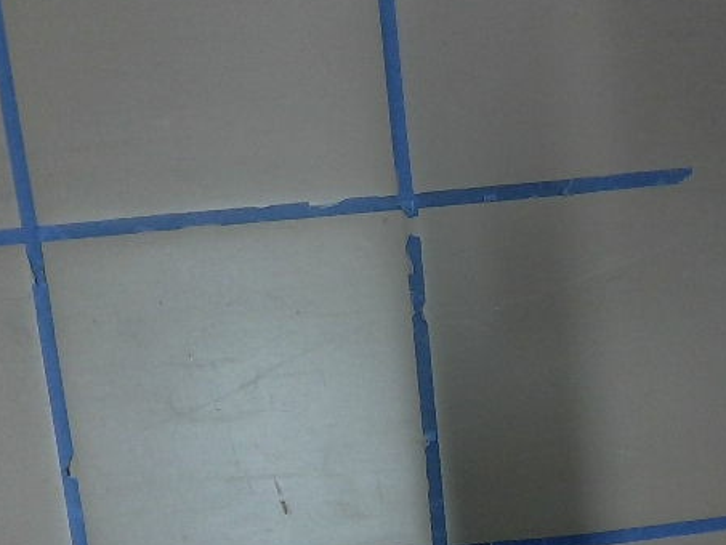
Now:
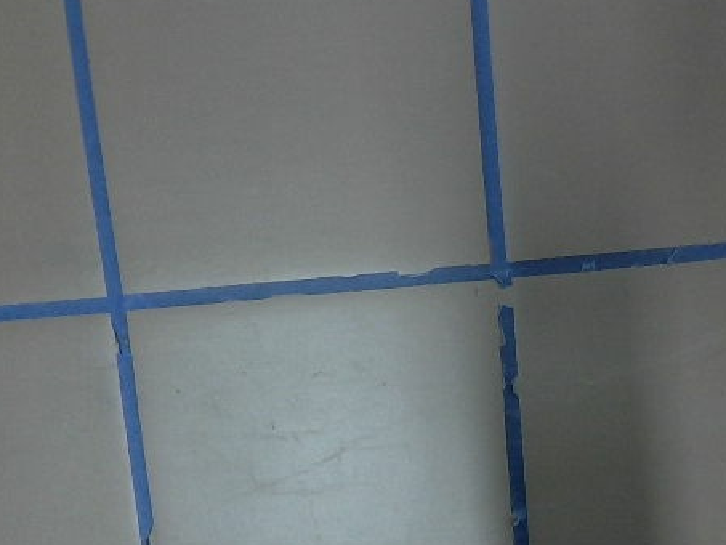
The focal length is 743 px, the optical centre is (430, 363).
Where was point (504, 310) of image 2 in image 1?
[411, 239]
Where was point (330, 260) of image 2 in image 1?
[243, 191]
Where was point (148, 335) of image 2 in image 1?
[63, 266]
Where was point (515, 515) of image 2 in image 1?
[426, 437]
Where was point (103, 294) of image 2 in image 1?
[17, 225]
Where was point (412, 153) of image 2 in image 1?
[320, 87]
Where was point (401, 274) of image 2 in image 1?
[312, 205]
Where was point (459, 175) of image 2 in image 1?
[366, 109]
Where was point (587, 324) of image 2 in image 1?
[490, 252]
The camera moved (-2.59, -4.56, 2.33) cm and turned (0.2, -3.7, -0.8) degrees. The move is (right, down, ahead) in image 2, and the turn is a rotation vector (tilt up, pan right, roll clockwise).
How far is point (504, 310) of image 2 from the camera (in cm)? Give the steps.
Same point in image 1: (411, 239)
Lens distortion: small
Corrected for the turn = (411, 239) rotated by (-0.2, 3.7, 0.8) degrees = (461, 242)
Disparity in y = 242 − 310 = -68 px
Pixels from centre = 242 − 363 = -121 px
Depth = (focal length × move down − pixels from centre × move ahead) / disparity = (743 × (-4.56) − (-121) × 2.33) / (-68) = (-3388.08 − (-281.93)) / (-68) = -3106.15 / (-68) = 45.7 cm
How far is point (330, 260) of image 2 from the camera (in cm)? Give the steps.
Same point in image 1: (243, 191)
Lens distortion: small
Corrected for the turn = (243, 191) rotated by (-0.2, 3.7, 0.8) degrees = (296, 194)
Disparity in y = 194 − 260 = -66 px
Pixels from centre = 194 − 363 = -169 px
Depth = (focal length × move down − pixels from centre × move ahead) / disparity = (743 × (-4.56) − (-169) × 2.33) / (-66) = (-3388.08 − (-393.77)) / (-66) = -2994.31 / (-66) = 45.4 cm
